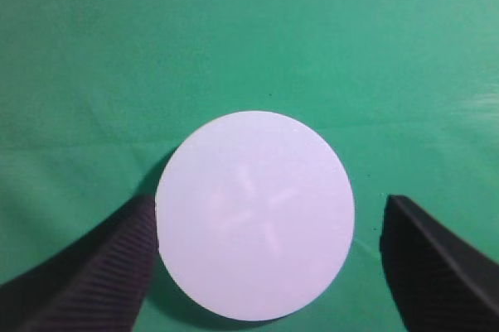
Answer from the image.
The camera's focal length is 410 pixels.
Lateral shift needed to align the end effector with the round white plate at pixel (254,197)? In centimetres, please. 0.9 centimeters left
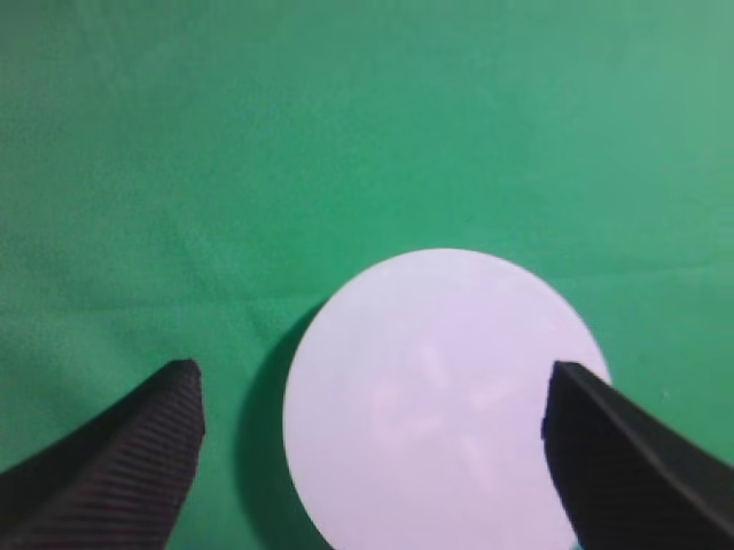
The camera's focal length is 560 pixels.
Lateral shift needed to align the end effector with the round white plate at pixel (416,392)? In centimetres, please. 1.5 centimeters right
